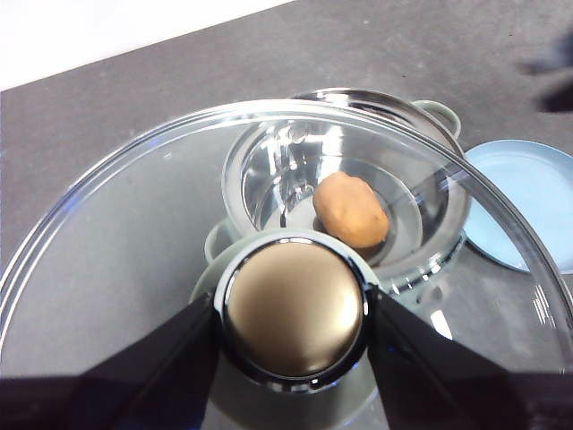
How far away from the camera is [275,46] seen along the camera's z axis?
28.60 inches

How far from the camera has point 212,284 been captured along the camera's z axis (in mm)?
126

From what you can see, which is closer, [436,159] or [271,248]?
[271,248]

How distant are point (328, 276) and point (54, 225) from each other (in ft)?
0.352

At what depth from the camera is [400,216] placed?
41.9cm

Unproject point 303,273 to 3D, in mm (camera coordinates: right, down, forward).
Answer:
(3, 16, 110)

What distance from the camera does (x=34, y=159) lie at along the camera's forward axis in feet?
1.977

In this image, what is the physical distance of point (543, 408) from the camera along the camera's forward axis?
0.052 m

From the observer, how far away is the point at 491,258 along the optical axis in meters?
0.473

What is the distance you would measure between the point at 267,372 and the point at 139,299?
41.2cm

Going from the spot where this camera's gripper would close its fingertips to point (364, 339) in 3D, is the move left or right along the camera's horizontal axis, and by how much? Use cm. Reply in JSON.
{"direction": "right", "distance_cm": 1.9}

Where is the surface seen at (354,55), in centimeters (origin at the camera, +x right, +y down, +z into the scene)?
(10.7, -27.7, 70.4)

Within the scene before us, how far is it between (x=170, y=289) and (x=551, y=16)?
0.810 meters

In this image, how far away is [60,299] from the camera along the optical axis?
1.560 feet

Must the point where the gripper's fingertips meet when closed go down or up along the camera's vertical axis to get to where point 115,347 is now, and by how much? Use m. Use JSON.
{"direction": "down", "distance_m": 0.116}

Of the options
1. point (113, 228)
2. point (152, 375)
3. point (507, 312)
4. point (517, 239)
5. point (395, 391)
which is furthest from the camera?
point (113, 228)

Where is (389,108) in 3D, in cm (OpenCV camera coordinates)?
(10.6, -11.7, 44.5)

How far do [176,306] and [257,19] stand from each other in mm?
572

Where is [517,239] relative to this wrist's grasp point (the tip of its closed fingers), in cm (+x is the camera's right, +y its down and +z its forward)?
(9.0, -1.7, 3.1)

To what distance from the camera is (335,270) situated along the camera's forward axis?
0.364 feet

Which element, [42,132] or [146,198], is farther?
[42,132]

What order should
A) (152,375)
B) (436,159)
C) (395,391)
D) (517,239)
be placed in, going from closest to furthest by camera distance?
(152,375) → (395,391) → (517,239) → (436,159)

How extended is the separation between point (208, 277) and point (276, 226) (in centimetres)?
29.0

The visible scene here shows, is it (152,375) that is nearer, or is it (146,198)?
(152,375)

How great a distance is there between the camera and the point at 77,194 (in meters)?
0.157

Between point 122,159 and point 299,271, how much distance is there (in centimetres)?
9.8

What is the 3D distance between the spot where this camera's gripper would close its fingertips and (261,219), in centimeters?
27.4
